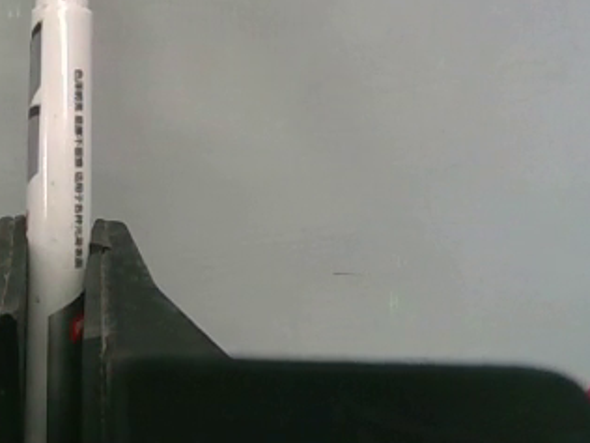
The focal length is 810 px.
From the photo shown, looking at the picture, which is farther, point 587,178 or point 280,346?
point 280,346

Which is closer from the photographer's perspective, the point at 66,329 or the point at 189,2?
the point at 66,329

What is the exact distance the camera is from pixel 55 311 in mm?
108

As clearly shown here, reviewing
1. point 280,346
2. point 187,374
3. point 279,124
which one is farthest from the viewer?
point 280,346

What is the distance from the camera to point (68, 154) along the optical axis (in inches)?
4.69

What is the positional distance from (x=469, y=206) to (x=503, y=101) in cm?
3.4

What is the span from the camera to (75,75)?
0.120 m

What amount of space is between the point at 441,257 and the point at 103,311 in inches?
5.91

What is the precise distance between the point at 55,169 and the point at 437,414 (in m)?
0.094

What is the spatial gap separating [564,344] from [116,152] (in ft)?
0.492

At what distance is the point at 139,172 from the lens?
0.648 feet

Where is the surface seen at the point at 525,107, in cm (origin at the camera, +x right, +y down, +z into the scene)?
(5.0, -2.6, 19.4)

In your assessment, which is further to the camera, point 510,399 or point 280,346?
point 280,346

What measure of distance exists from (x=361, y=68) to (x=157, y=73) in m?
0.044

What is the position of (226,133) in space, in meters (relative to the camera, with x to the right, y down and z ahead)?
(-0.016, -0.021, 0.191)

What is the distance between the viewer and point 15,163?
192 mm

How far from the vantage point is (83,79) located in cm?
12.1

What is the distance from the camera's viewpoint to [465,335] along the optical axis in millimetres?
260

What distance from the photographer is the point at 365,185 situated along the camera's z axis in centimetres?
20.8

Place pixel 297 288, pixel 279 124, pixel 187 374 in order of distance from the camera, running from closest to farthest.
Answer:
pixel 187 374 < pixel 279 124 < pixel 297 288

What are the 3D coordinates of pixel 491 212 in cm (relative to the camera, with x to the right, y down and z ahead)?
(4.8, -0.3, 22.0)

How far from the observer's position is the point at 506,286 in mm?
243
